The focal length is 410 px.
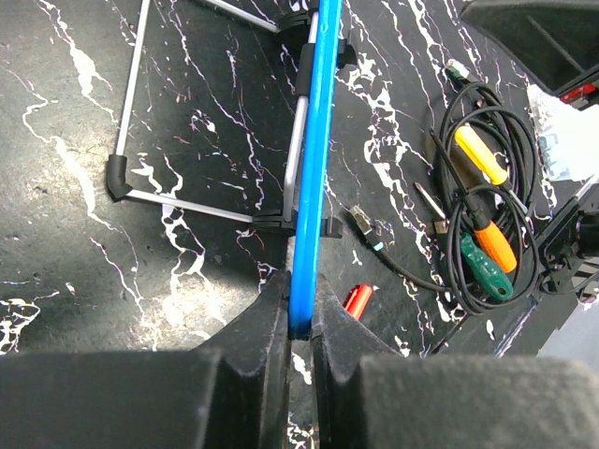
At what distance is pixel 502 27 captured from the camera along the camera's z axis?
0.797 ft

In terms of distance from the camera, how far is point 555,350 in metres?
0.53

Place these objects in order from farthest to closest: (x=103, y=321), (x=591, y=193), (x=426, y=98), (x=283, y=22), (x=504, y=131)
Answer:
(x=591, y=193) > (x=504, y=131) > (x=426, y=98) > (x=283, y=22) > (x=103, y=321)

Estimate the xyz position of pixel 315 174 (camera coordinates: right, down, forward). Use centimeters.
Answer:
(0.4, -1.3, 10.8)

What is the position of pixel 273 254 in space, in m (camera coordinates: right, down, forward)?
(-0.020, 0.024, 0.313)

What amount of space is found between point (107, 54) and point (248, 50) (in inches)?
3.97

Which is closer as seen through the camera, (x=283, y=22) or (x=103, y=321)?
(x=103, y=321)

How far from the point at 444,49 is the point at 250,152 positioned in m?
0.26

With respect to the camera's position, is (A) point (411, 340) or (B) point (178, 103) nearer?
(B) point (178, 103)

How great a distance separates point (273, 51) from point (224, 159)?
0.325ft

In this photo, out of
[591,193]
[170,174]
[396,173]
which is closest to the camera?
[170,174]

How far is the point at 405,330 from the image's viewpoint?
382mm

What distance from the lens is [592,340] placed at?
581mm

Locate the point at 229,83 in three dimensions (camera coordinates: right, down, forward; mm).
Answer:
(-51, -104, 300)

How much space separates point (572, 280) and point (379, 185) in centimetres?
36.7

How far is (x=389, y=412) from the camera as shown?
39mm

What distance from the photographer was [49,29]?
24.1 cm

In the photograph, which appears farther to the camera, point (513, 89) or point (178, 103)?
point (513, 89)

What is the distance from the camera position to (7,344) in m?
0.22

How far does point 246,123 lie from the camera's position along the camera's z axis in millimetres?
305

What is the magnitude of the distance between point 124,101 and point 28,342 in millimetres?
156

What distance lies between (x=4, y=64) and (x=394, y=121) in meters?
0.30

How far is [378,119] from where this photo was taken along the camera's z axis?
0.38 m
